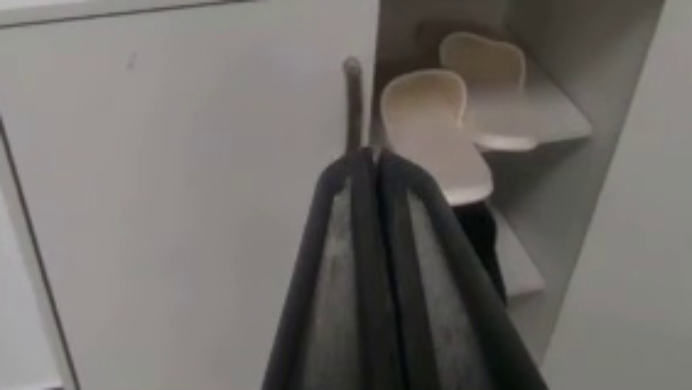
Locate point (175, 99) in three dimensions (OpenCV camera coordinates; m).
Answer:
(-0.107, -0.060, 0.502)

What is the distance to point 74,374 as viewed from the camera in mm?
632

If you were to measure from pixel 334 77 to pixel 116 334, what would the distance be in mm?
270

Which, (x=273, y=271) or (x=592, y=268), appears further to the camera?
(x=592, y=268)

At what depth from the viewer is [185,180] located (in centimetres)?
54.7

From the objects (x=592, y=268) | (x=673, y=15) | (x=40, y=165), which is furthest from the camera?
(x=592, y=268)

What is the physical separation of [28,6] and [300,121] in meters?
0.189

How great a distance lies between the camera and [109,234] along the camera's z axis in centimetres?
55.3

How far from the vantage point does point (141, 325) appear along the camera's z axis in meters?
0.622

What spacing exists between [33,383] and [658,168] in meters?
0.812

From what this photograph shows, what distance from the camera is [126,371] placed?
0.654 meters

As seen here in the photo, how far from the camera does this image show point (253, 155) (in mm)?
552

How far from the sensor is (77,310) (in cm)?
58.9

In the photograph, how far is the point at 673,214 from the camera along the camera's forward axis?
0.697 m

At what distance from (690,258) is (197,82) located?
0.464 meters

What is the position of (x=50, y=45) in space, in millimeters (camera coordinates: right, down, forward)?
(-168, -85, 451)

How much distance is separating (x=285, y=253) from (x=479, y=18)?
39.9cm

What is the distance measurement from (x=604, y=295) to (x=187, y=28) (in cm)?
50.2

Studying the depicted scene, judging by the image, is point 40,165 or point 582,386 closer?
point 40,165

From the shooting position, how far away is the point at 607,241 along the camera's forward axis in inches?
29.46

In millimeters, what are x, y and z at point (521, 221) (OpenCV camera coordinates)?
(193, 30, 903)

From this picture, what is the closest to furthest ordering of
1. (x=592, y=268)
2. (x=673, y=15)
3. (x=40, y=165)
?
(x=40, y=165) → (x=673, y=15) → (x=592, y=268)

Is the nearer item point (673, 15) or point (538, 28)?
point (673, 15)
